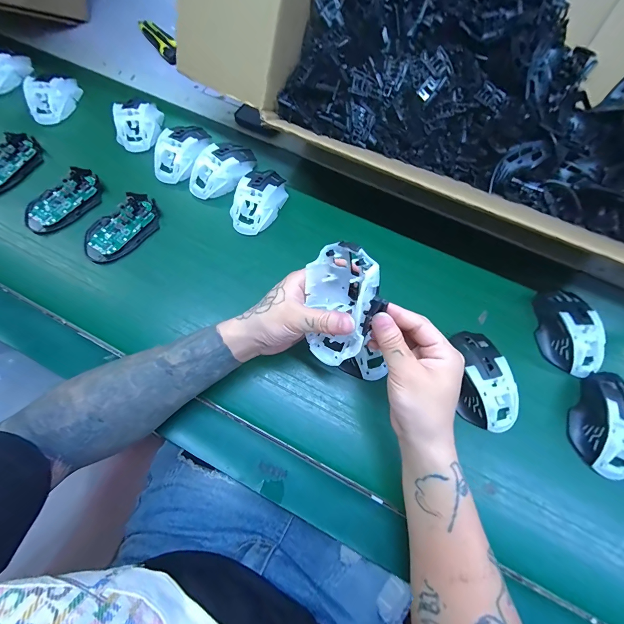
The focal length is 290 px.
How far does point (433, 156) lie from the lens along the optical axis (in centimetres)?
40.4

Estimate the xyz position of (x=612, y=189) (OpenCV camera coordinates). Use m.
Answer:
(0.383, -0.156, 0.374)

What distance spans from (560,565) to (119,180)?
2.405 feet

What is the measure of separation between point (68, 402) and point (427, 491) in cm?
32.3

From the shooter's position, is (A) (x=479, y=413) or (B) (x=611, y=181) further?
(B) (x=611, y=181)

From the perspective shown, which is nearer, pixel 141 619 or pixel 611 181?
pixel 141 619

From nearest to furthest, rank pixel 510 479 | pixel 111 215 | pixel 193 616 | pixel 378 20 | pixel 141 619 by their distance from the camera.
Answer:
pixel 141 619 < pixel 193 616 < pixel 510 479 < pixel 378 20 < pixel 111 215

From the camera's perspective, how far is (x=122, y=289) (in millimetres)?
411

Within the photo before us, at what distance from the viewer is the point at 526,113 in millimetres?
382

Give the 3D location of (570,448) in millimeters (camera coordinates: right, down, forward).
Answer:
(297, 156, 337)

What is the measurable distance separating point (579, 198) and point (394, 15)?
337 mm

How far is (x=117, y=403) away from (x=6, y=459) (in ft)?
0.27

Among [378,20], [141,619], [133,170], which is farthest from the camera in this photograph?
[133,170]

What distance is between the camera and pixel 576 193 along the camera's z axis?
39.4 cm

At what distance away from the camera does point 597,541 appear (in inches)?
12.03

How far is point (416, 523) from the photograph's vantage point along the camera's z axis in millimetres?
253

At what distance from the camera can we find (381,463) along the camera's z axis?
0.34 m

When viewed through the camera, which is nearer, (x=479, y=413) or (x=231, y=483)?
(x=479, y=413)

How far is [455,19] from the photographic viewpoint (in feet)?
1.19

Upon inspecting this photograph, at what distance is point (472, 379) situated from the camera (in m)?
0.33

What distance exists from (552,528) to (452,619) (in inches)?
6.56

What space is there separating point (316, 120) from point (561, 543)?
54.6cm

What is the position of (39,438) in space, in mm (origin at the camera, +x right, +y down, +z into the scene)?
(-237, 110, 255)
